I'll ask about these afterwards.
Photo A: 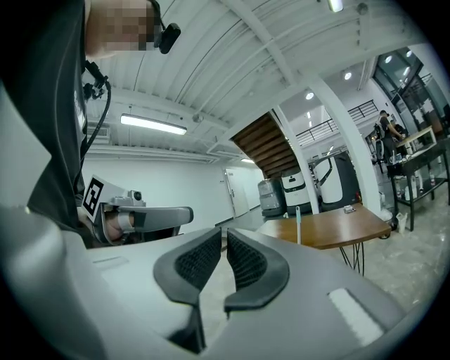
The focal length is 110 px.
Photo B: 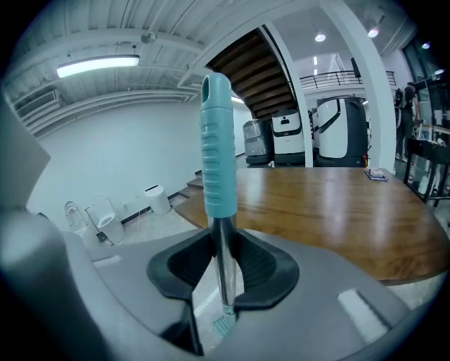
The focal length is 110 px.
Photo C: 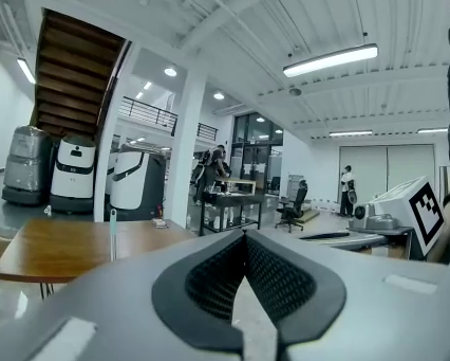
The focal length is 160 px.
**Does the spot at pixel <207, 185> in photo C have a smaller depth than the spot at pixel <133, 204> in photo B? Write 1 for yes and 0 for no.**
0

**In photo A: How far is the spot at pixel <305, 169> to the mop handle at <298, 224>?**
around 1.45 metres

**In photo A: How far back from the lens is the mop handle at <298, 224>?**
around 0.50 metres

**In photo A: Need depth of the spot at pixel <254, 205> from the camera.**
around 4.81 metres

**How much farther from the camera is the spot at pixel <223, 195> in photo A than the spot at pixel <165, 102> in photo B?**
1.55 metres

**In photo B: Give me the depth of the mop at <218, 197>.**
around 0.08 metres

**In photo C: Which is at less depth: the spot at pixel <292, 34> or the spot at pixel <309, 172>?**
the spot at pixel <292, 34>

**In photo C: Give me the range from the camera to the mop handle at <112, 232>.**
around 0.54 metres

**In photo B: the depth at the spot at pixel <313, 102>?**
around 4.03 metres

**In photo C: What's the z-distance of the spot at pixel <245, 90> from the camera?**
around 2.61 metres

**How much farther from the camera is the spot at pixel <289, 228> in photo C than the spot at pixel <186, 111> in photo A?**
1.86 metres

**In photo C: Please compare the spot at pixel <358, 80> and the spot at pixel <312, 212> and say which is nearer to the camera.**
the spot at pixel <358, 80>

